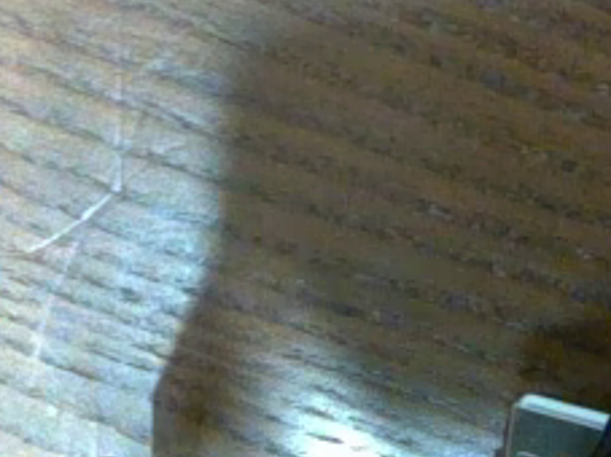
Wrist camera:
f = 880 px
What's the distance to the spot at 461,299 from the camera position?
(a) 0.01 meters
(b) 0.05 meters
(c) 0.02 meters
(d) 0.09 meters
(d) 0.09 meters
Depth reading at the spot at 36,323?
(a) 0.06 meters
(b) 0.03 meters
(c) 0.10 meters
(c) 0.10 meters
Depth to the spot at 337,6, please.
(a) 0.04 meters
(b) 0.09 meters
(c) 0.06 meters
(b) 0.09 meters
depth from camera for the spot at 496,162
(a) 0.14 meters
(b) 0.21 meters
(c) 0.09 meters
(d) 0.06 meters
(c) 0.09 meters
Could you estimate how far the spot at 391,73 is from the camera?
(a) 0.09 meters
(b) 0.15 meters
(a) 0.09 meters
